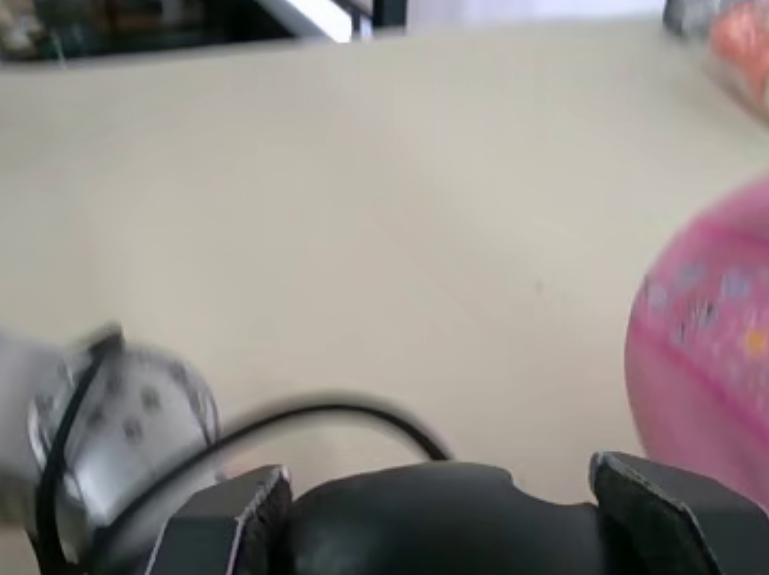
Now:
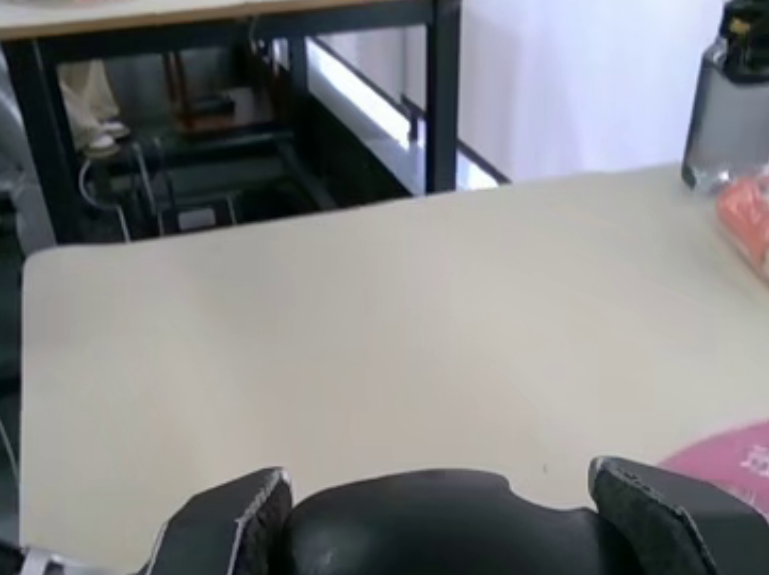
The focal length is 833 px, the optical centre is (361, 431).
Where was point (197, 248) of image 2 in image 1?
[120, 80]
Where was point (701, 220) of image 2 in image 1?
[689, 62]
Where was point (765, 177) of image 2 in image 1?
[765, 1]
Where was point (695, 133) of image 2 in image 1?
out of view
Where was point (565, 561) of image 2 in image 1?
on the gripper
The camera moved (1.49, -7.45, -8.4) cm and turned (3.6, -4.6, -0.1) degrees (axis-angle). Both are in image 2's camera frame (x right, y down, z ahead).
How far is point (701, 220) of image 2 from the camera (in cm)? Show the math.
In image 1: (689, 62)
Lens distortion: small
Without the rotation = (689, 62) rotated by (-3.6, 4.6, 0.1) degrees = (760, 112)
Parallax in y = 112 - 220 = -108 px
Pixels from centre = 112 - 431 = -319 px
Depth = (focal length * move down - pixels from centre * move ahead) / parallax = (833 * (-7.45) - (-319) * (-8.4)) / (-108) = (-6205.85 - 2679.6) / (-108) = -8885.45 / (-108) = 82.3 cm
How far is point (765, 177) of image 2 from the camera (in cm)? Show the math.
In image 1: (765, 1)
Lens distortion: small
Without the rotation = (765, 1) rotated by (-3.6, 4.6, 0.1) degrees = (838, 49)
Parallax in y = 49 - 177 = -128 px
Pixels from centre = 49 - 431 = -382 px
Depth = (focal length * move down - pixels from centre * move ahead) / parallax = (833 * (-7.45) - (-382) * (-8.4)) / (-128) = (-6205.85 - 3208.8) / (-128) = -9414.65 / (-128) = 73.6 cm
